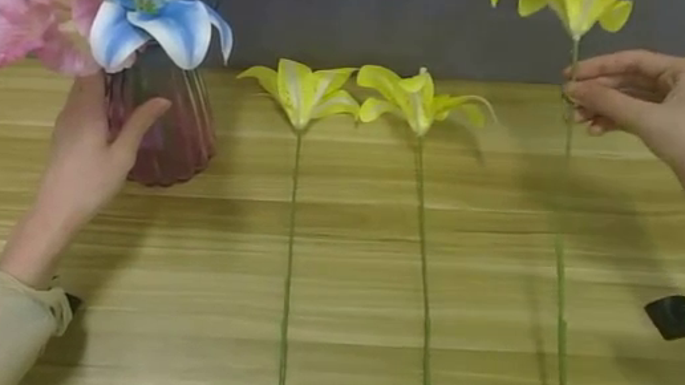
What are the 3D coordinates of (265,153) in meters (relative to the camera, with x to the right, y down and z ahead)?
(-0.075, -0.041, 0.580)

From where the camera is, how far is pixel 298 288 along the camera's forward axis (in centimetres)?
52.0

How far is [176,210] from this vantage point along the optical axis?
1.759 feet

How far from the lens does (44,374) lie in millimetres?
434

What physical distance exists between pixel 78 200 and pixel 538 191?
1.436ft

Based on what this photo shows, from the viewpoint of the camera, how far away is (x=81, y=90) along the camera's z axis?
0.407 metres

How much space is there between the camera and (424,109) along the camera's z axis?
580mm

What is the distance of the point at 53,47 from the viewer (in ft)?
1.070

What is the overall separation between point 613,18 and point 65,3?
0.433m

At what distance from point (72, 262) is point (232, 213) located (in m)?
0.149

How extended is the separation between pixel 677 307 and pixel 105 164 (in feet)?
1.302

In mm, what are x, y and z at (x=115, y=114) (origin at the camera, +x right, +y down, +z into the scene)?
(-179, -67, 449)

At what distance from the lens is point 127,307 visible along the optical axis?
18.59 inches

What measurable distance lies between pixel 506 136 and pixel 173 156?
1.141ft

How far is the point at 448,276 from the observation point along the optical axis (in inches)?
21.91

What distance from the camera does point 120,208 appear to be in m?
0.526

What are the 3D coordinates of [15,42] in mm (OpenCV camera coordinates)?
(-187, -95, 311)
